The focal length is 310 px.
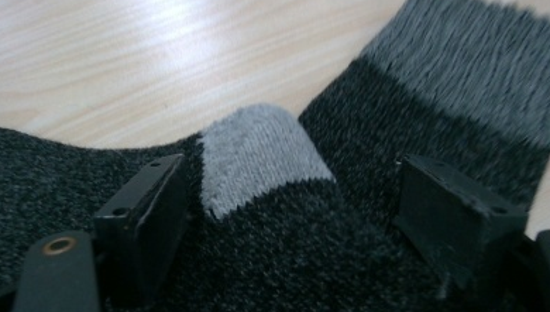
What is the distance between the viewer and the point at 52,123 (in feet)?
0.499

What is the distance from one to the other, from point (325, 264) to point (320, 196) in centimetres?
2.4

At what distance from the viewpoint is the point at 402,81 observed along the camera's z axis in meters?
0.147

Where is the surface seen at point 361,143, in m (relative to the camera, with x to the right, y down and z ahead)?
(0.036, -0.005, 0.128)

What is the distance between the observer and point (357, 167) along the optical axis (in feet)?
0.395

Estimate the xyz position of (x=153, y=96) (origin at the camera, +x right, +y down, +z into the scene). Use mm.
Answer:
(-63, -31, 157)

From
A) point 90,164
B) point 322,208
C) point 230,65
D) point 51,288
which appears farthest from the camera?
point 230,65

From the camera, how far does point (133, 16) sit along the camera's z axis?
190 millimetres

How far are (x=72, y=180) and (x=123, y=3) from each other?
0.131m

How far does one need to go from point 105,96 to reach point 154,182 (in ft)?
0.346

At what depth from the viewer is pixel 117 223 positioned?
64 mm

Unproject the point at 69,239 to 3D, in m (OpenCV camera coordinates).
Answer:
(-0.044, 0.018, 0.064)

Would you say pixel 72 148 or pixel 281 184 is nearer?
pixel 281 184

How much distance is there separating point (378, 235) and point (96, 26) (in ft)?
0.661

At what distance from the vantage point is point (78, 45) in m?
0.181

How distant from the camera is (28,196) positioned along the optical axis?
0.124m

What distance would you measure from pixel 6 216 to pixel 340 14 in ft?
0.614

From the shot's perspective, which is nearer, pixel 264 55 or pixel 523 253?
pixel 523 253

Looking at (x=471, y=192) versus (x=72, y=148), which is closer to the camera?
(x=471, y=192)

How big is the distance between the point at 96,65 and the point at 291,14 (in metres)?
0.116

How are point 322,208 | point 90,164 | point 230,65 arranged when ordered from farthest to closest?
point 230,65, point 90,164, point 322,208

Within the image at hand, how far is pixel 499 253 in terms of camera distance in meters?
0.068

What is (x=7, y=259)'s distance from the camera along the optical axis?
0.336 feet
